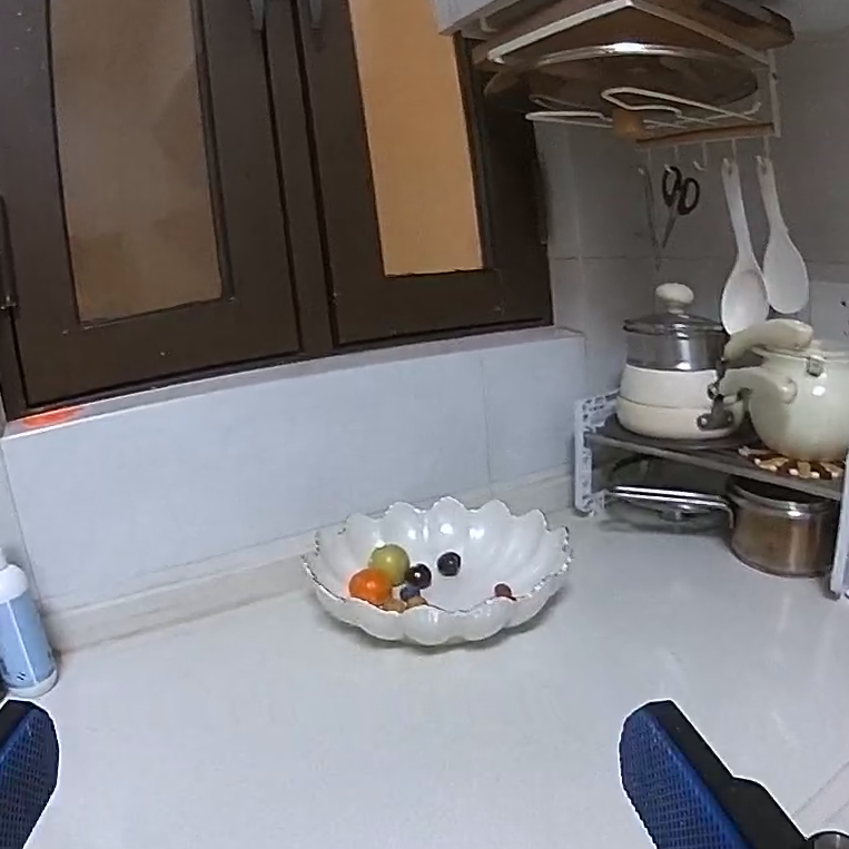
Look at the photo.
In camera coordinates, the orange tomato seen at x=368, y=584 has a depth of 73.3 cm.
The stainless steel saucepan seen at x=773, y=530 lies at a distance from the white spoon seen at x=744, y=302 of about 28.1 cm.
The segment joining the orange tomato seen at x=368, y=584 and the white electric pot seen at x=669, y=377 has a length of 44.4 cm.
